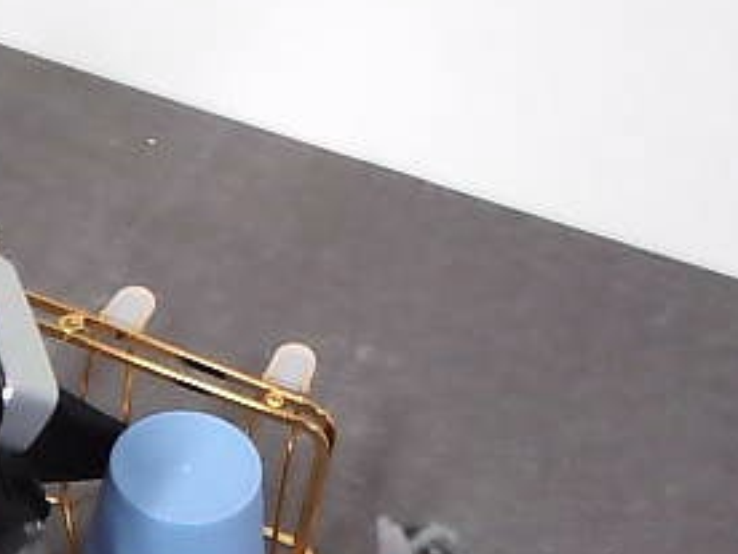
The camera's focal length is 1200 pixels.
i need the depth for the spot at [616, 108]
825 millimeters
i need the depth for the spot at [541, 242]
860 millimeters
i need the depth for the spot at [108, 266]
750 millimeters
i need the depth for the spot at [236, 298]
753 millimeters
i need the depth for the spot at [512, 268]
832 millimeters
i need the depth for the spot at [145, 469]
370 millimeters
